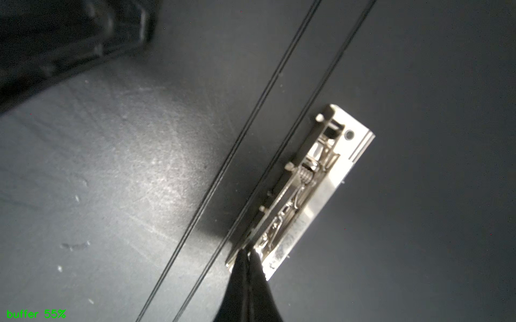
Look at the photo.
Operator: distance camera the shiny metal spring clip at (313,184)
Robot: around 9.0 cm
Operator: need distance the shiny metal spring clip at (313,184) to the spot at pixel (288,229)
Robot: around 2.6 cm
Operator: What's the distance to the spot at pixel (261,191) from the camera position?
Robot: around 9.3 cm
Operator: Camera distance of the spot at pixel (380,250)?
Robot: around 11.1 cm
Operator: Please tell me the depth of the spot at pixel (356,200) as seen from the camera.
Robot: around 10.0 cm
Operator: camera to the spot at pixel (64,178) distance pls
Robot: around 8.3 cm
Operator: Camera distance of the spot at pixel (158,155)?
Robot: around 8.4 cm
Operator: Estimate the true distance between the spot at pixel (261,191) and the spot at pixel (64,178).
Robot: around 9.2 cm
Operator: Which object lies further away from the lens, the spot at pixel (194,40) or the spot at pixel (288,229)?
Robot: the spot at pixel (288,229)
